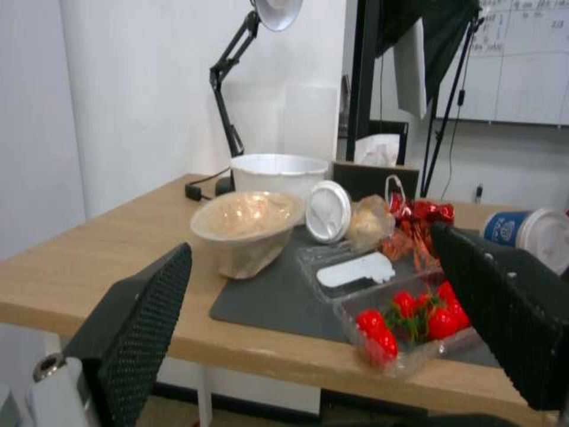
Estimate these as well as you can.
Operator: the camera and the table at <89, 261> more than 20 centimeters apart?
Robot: Yep
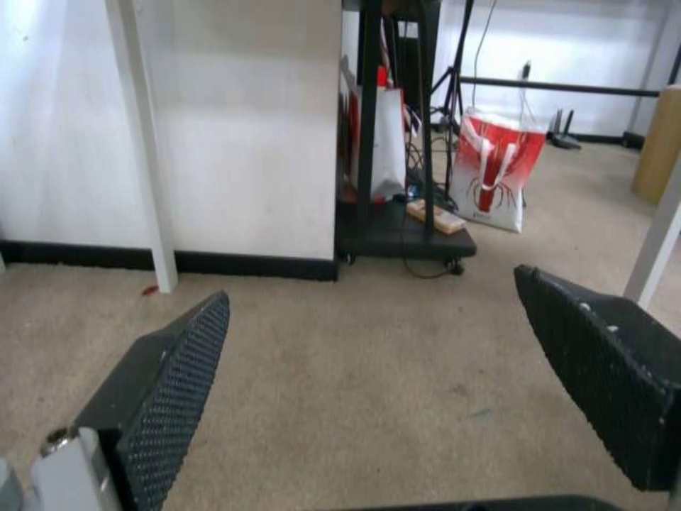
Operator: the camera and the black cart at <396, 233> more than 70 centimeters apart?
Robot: Yep
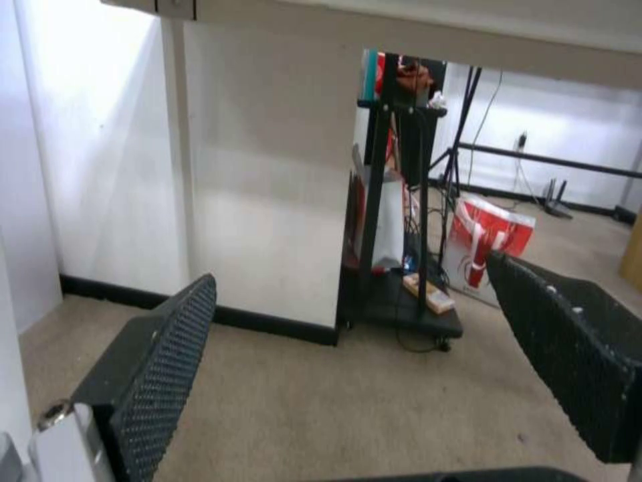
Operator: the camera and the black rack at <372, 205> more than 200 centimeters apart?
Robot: Nope
